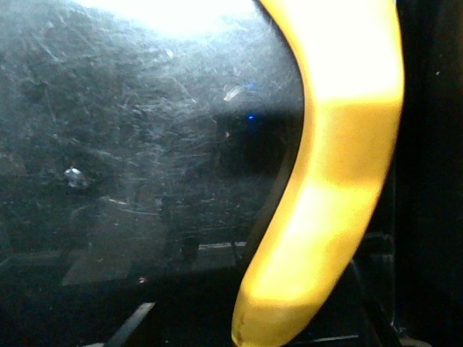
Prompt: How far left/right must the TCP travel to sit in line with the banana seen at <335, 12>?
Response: 1.1 inches to the right

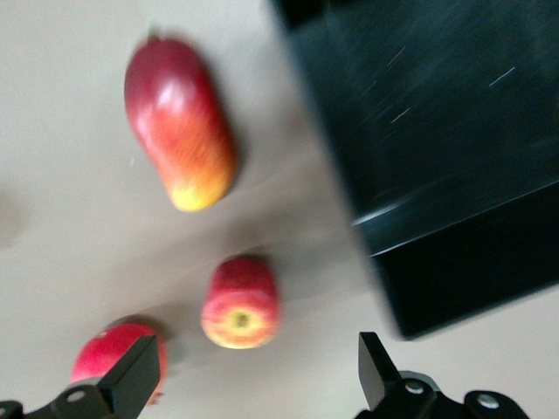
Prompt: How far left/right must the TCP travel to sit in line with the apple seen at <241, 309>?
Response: 0.9 inches to the left

